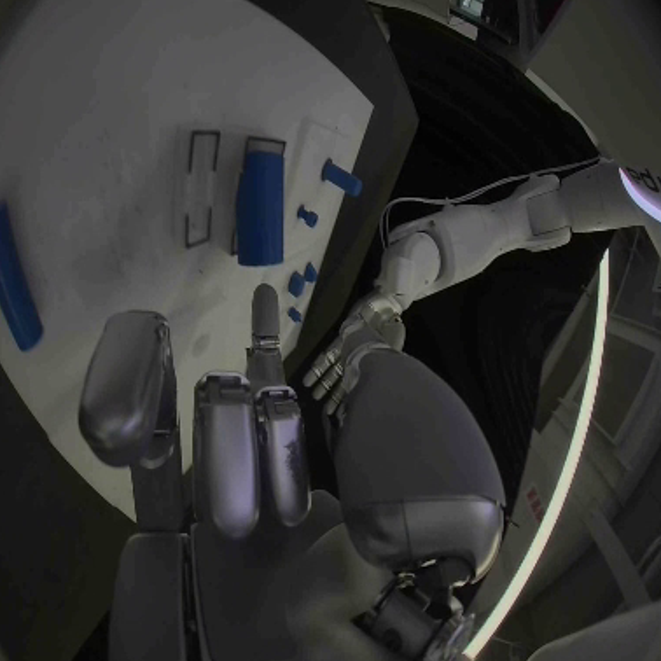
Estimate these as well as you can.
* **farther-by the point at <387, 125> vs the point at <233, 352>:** 10.8 cm
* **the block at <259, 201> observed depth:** 13.6 cm
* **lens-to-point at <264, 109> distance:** 13.5 cm
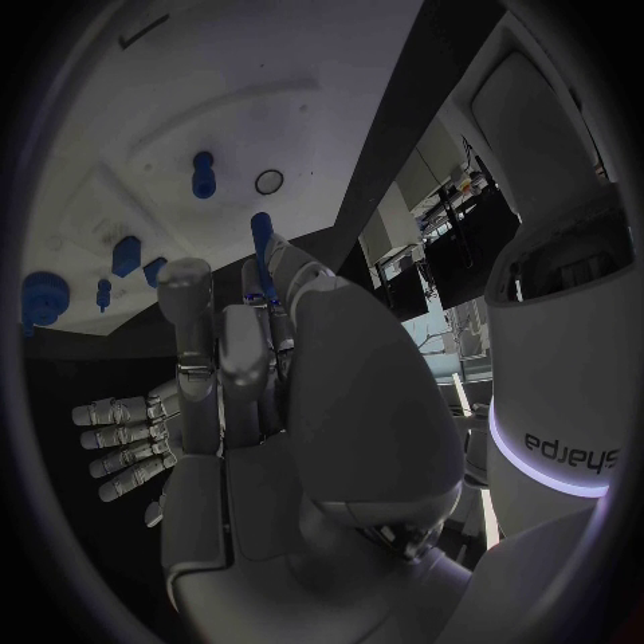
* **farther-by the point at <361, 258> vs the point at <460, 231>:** 69.9 cm
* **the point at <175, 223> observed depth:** 10.6 cm
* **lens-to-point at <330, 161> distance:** 13.0 cm
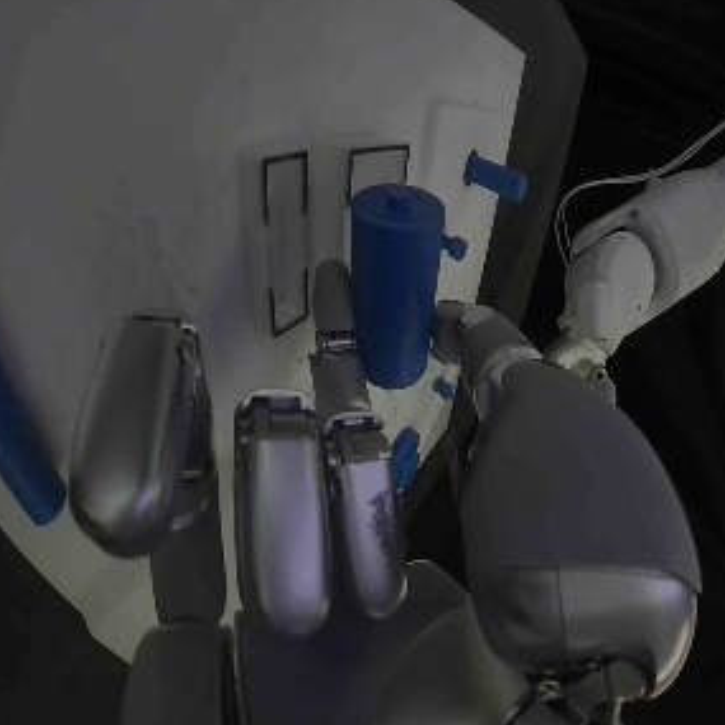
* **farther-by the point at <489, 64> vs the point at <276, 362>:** 4.5 cm
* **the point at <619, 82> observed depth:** 82.0 cm
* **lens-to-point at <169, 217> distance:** 9.6 cm
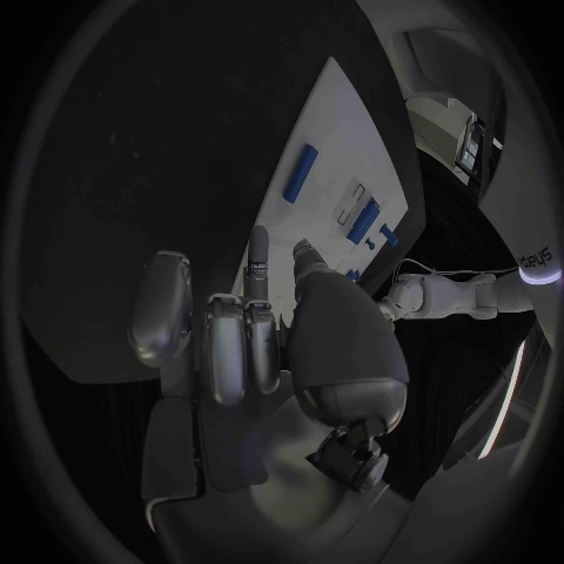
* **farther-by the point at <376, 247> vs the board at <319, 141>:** 21.9 cm
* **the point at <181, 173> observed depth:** 10.7 cm
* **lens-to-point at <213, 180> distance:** 12.5 cm
